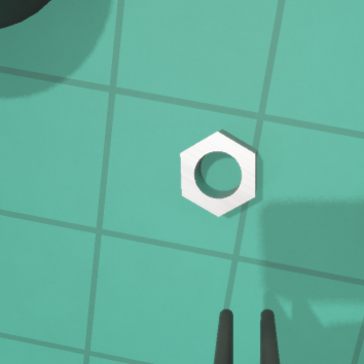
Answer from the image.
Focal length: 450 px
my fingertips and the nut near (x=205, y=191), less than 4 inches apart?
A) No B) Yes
B)
